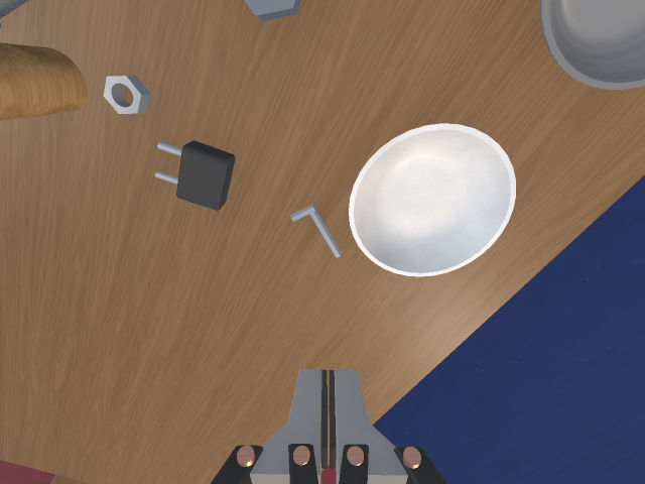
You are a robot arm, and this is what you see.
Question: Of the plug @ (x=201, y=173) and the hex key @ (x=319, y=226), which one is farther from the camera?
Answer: the hex key

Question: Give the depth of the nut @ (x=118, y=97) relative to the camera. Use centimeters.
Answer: It's about 17.6 centimeters away.

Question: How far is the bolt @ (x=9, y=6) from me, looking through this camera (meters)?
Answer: About 0.155 meters from the camera.

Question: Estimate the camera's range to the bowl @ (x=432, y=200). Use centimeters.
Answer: That's 20.1 centimeters.

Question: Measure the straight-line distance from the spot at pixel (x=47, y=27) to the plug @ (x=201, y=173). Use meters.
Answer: Best guess: 0.110 meters.

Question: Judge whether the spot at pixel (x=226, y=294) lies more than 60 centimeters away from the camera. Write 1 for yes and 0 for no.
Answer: 0

